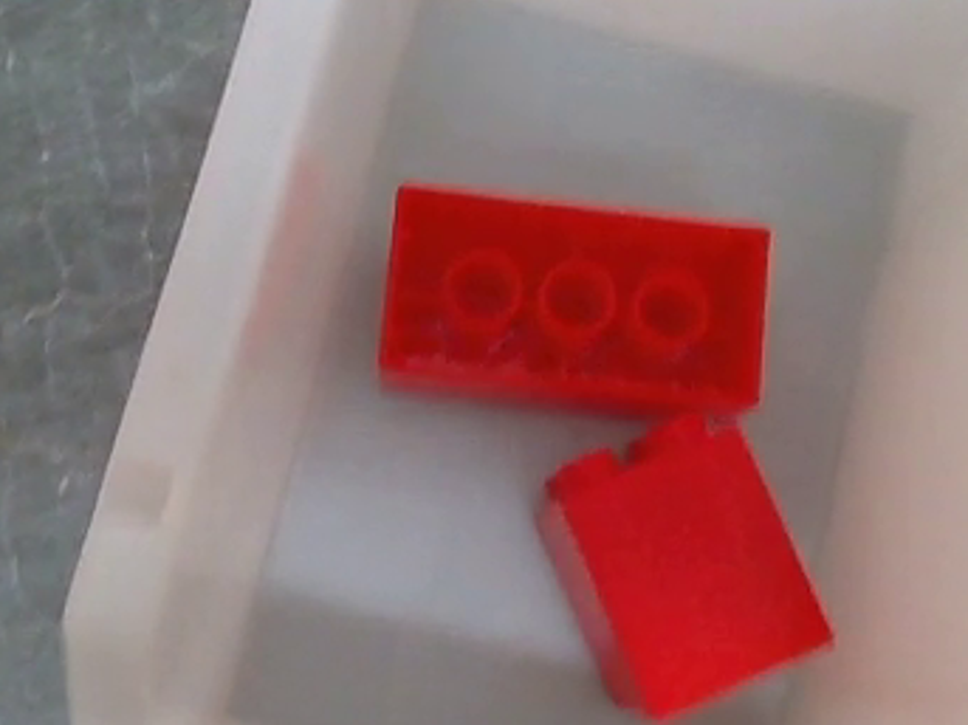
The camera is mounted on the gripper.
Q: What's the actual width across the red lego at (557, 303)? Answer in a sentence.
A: To fit around the red lego at (557, 303), the fingers should spread 3.3 centimeters.
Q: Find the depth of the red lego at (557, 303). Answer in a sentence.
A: Looking through the camera, the red lego at (557, 303) is about 18.9 centimeters away.
